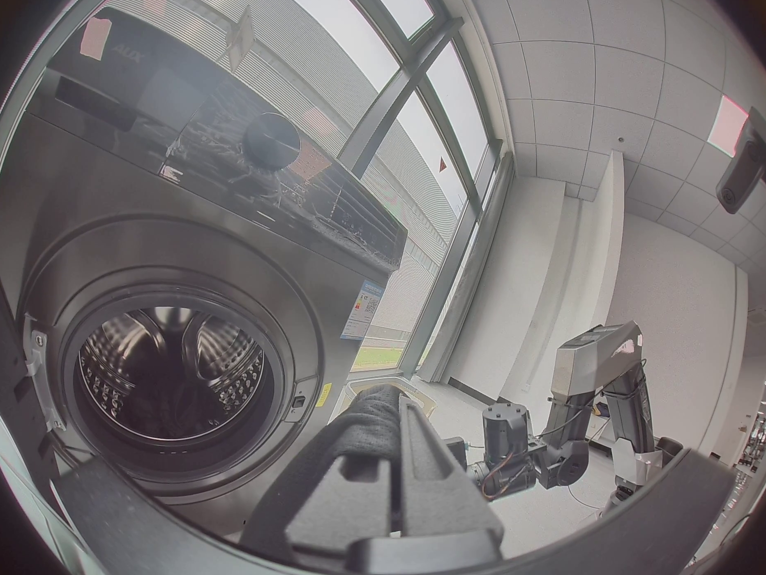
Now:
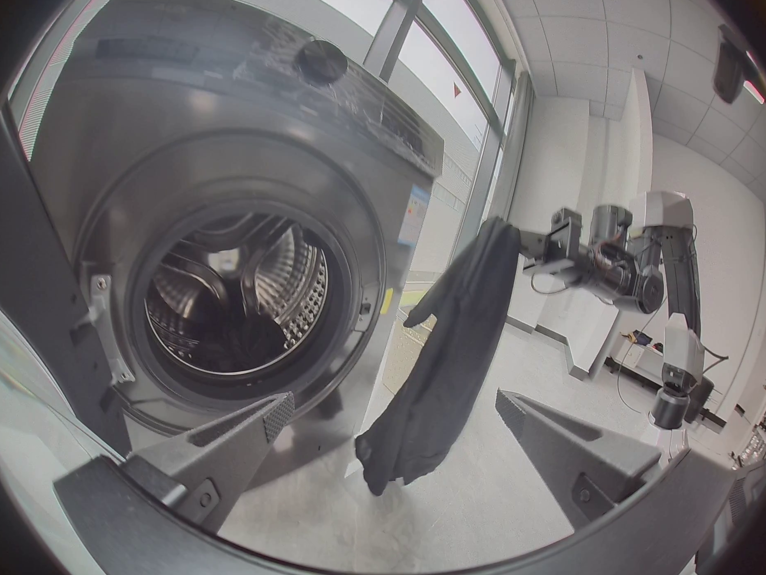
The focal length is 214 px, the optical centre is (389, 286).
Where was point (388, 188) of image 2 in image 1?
[333, 285]
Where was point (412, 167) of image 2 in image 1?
[363, 263]
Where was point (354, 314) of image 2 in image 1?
[285, 406]
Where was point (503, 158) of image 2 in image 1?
[478, 232]
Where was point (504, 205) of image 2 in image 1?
[474, 276]
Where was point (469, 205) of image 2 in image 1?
[442, 270]
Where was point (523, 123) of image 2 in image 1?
[501, 200]
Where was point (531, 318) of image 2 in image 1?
[494, 390]
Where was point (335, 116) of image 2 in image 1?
[276, 209]
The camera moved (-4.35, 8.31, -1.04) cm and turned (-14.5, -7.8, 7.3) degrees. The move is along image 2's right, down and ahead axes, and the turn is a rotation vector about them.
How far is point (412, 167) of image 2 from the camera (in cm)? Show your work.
Match in image 1: (363, 263)
Lens distortion: too large to triangulate
Depth by eye ≈ 33.8 cm
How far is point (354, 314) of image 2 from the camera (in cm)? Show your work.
Match in image 1: (285, 406)
Lens distortion: too large to triangulate
Depth by eye ≈ 38.9 cm
